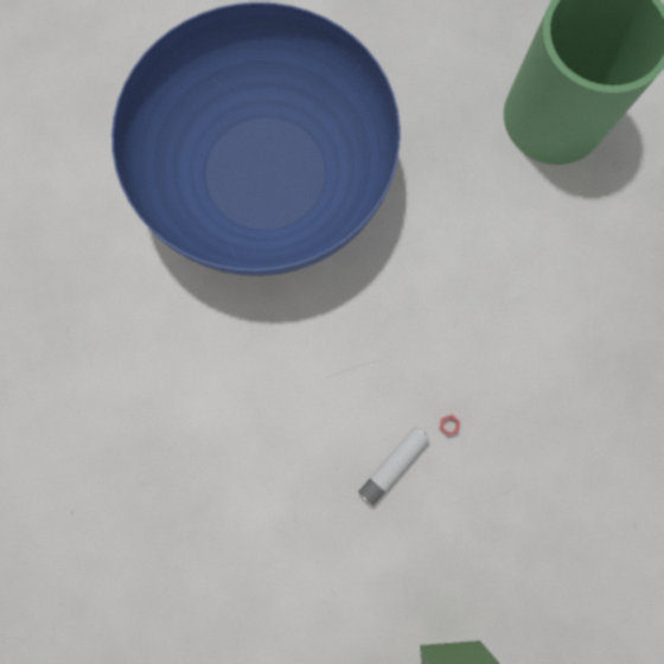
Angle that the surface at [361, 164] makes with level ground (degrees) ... 39
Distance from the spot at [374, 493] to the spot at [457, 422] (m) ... 0.06
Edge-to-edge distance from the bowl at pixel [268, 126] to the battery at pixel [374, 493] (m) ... 0.10
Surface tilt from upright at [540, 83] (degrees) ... 0
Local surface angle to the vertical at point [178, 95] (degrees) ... 43
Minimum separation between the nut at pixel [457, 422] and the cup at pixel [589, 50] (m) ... 0.15
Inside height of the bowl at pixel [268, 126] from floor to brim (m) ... 0.05
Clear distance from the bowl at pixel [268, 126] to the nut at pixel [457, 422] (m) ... 0.10
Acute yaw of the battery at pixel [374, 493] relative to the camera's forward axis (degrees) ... 41
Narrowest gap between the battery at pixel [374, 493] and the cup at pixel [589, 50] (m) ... 0.16
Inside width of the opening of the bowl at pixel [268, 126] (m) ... 0.14
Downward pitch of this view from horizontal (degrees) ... 79
